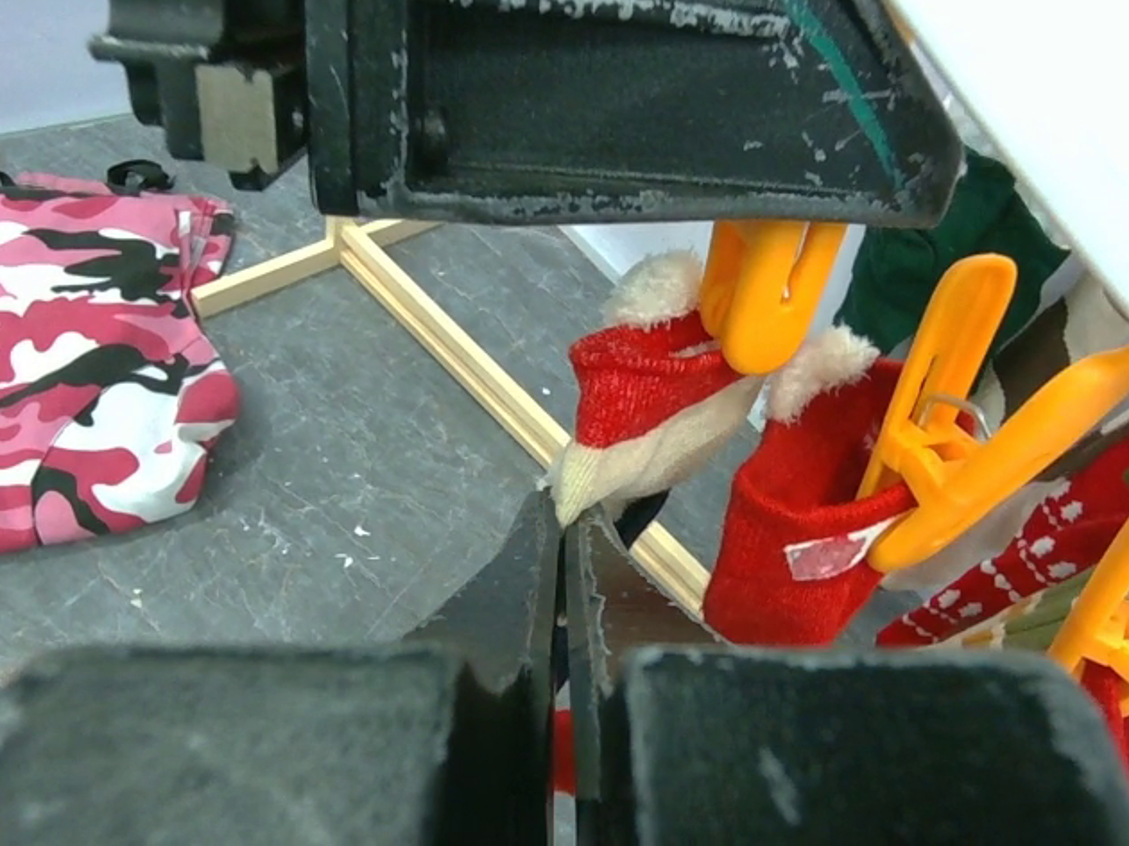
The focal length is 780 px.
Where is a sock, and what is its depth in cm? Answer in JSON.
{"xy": [791, 581], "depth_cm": 13.6}
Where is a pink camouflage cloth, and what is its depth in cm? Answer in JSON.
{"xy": [31, 393], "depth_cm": 50.2}
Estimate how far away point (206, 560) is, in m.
0.505
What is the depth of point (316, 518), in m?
0.543
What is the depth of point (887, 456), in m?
0.126
